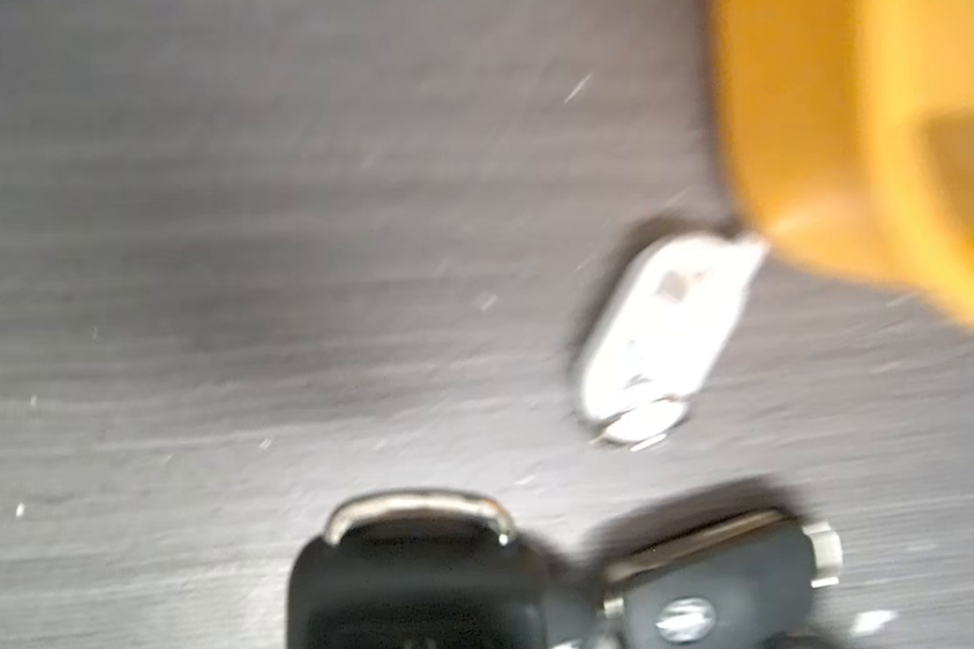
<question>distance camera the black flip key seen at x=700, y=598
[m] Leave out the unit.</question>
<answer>0.173</answer>
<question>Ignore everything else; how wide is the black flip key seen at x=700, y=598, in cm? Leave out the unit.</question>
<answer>3.4</answer>
